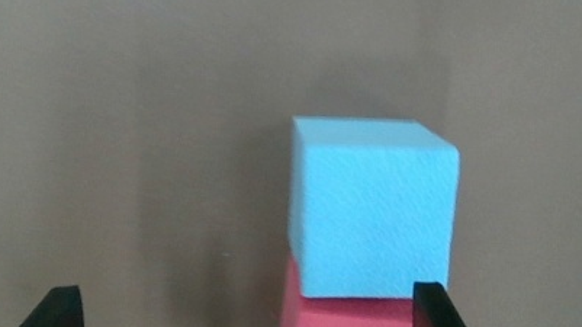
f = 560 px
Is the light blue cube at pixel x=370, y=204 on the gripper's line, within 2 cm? no
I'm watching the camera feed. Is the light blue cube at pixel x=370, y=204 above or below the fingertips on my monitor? The light blue cube at pixel x=370, y=204 appears above the fingertips in the photo.
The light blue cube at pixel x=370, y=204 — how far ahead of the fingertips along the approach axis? 4.3 cm or so.
